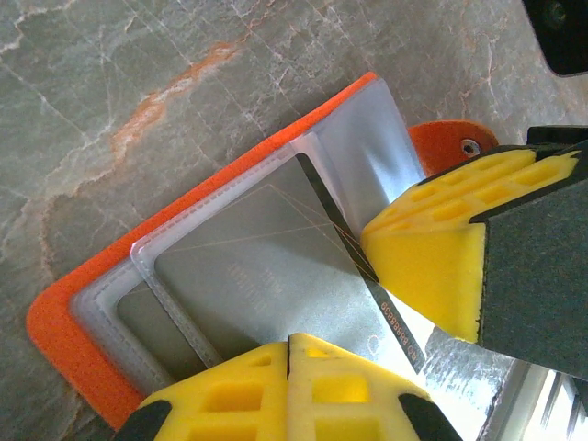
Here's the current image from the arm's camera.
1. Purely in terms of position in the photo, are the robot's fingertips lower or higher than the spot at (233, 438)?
In the photo, the robot's fingertips appear higher than the spot at (233, 438).
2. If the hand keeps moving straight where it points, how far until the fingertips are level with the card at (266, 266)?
Roughly 1.3 centimetres.
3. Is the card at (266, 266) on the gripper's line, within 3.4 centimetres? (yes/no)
Yes.
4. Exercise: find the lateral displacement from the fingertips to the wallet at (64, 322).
For the wallet at (64, 322): 4.8 centimetres left.
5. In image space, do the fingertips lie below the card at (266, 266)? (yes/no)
Yes.
